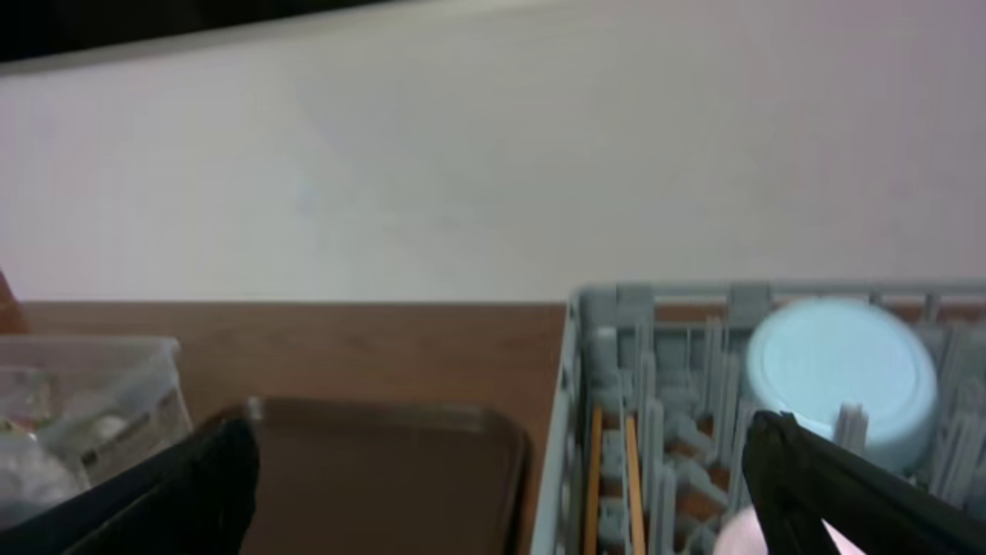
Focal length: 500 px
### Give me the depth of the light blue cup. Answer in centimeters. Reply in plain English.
Its depth is about 31.2 centimetres.

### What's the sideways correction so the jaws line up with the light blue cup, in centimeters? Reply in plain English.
Looks like 21.8 centimetres to the right.

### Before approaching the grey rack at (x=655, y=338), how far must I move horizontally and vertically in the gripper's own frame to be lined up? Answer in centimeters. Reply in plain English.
It's 14.9 centimetres to the right and 16.9 centimetres down in the gripper's frame.

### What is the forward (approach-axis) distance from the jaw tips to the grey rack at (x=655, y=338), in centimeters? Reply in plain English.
Roughly 31.7 centimetres.

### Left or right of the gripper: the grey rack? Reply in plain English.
Pretty sure it's right.

